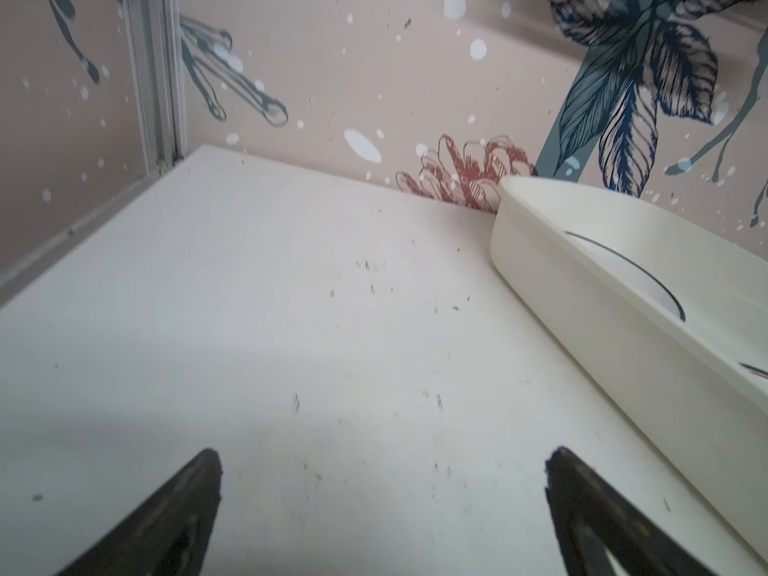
Measured left/right from the fingertips, the bin at (602, 318) sits 17.8 centimeters to the right.
Relative to the camera, the bin at (602, 318) sits at a depth of 26.4 centimeters.
